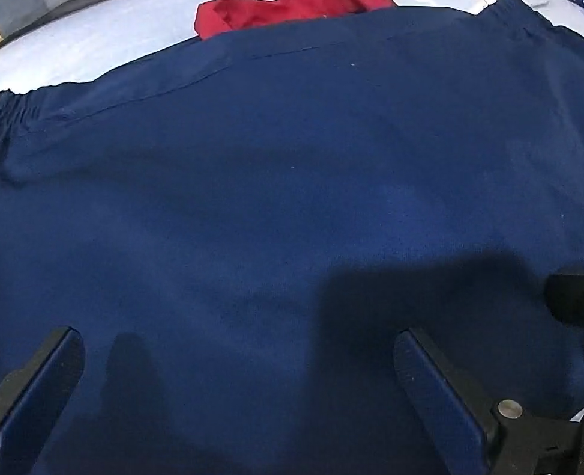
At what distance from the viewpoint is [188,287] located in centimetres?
14.1

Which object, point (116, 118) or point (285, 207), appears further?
point (116, 118)

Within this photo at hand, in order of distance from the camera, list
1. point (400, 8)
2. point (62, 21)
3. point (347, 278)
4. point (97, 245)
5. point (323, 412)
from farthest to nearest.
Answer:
1. point (62, 21)
2. point (400, 8)
3. point (97, 245)
4. point (347, 278)
5. point (323, 412)

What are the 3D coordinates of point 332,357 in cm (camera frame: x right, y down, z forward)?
(1.4, 4.1, 12.2)

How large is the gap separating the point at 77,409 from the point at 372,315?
11.2cm

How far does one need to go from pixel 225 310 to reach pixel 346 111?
11.7 centimetres

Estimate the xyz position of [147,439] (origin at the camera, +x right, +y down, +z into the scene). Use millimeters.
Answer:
(-46, 68, 104)

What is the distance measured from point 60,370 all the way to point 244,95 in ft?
0.55

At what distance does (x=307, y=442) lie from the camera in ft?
0.34

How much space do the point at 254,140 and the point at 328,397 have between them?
0.12 metres

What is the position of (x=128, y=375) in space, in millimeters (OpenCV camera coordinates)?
(-58, 51, 118)

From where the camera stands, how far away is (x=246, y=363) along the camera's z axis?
123mm

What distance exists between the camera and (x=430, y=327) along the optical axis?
12.3cm

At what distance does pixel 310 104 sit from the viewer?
0.19 m

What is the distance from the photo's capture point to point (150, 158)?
0.18 meters

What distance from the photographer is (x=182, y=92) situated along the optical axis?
0.21m

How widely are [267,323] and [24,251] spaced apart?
0.429 ft

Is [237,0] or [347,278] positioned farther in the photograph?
[237,0]

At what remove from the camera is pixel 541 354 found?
0.361ft

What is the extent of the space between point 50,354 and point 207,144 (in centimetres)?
13.0

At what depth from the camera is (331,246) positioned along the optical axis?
0.472 ft

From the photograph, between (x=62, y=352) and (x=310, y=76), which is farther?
(x=310, y=76)

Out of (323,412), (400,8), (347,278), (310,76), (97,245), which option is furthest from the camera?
(400,8)
